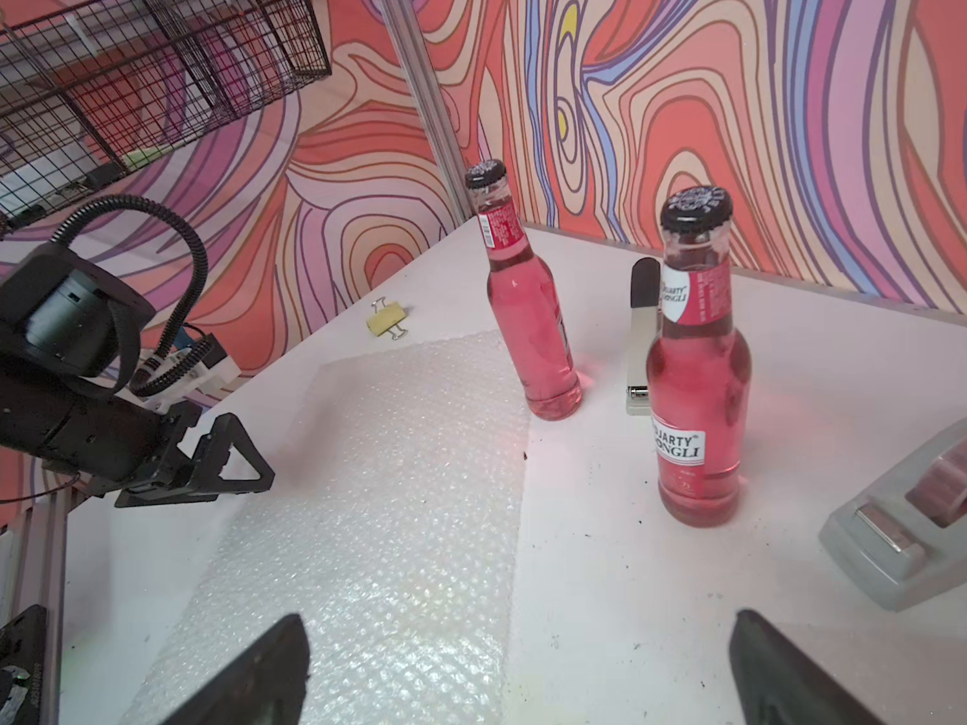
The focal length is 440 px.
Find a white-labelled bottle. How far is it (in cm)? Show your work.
Pixel: (700, 403)
Edges: (648, 356), (750, 356)
Span in pixels = 750 - 648 = 102 px
Physical span ≈ 5.2 cm
Depth = focal length × physical span / span in pixels = 440 × 5.2 / 102 = 22.4 cm
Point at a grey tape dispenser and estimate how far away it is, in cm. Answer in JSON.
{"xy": [958, 512], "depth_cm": 24.1}
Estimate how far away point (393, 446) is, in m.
0.450
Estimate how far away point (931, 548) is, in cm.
24.0
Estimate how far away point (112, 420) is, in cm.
32.9
